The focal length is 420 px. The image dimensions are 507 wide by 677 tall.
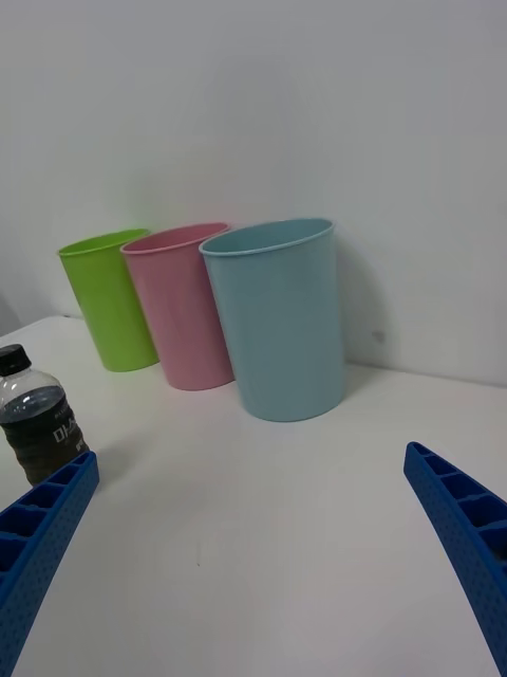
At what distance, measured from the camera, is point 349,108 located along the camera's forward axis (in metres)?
0.48

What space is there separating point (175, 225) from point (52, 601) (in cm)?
57.2

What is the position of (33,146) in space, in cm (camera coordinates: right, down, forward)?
(-46.3, -41.8, 88.0)

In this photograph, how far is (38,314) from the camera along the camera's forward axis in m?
1.26

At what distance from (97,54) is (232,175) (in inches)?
12.44

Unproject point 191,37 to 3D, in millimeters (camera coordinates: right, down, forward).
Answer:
(-78, -411, 554)

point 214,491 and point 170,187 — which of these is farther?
point 170,187

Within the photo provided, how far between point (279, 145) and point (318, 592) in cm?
51.0

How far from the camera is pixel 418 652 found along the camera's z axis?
10.70 inches

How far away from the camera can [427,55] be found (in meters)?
0.41

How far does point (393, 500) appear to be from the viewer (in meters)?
0.39

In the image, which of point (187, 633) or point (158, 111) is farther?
point (158, 111)

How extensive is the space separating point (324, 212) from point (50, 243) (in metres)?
0.76

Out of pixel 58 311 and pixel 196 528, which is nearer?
pixel 196 528

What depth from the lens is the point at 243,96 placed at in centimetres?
54.7

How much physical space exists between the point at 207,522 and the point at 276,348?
201mm

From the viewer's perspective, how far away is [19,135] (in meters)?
0.89

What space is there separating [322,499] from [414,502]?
0.08 metres

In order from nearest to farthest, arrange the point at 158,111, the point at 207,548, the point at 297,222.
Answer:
1. the point at 207,548
2. the point at 297,222
3. the point at 158,111

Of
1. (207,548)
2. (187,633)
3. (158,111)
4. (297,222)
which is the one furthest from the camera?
(158,111)

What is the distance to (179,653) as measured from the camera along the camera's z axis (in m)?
0.30

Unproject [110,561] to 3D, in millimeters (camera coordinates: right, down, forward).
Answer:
(-129, 204, 383)

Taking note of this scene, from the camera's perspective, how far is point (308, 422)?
51.9cm
